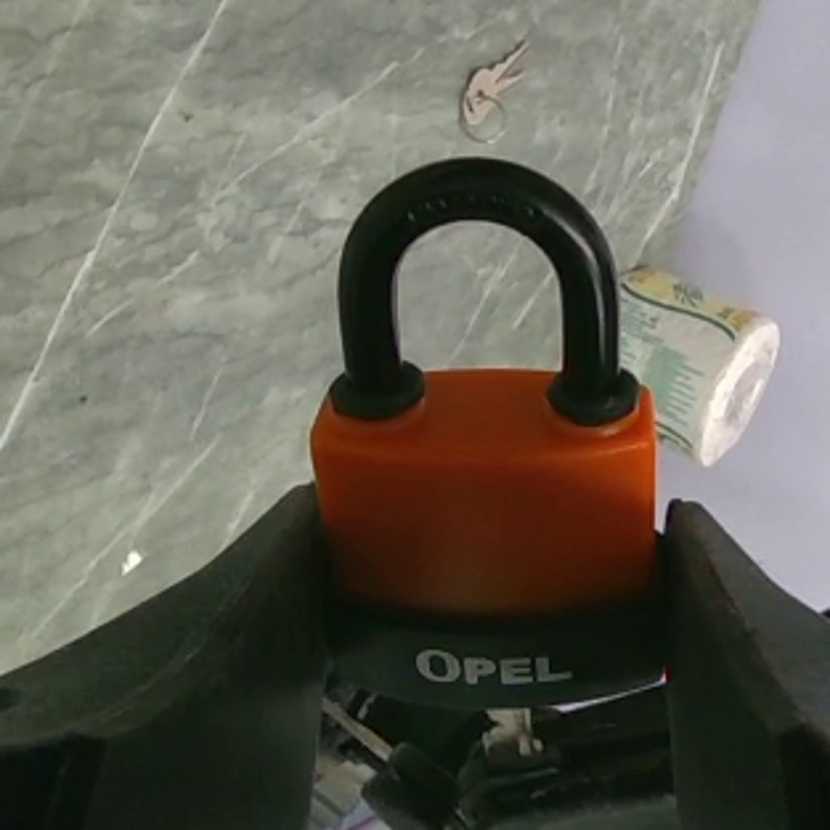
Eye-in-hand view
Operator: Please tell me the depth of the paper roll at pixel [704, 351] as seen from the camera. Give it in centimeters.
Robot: I'd estimate 60.7 centimeters.
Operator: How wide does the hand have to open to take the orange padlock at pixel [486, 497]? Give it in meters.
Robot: Close to 0.040 meters.
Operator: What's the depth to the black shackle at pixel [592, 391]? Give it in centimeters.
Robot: Roughly 12.1 centimeters.
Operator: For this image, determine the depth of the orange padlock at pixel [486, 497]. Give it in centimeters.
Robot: Roughly 12.1 centimeters from the viewpoint.
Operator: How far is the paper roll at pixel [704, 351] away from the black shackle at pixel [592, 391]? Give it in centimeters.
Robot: My estimate is 49.4 centimeters.
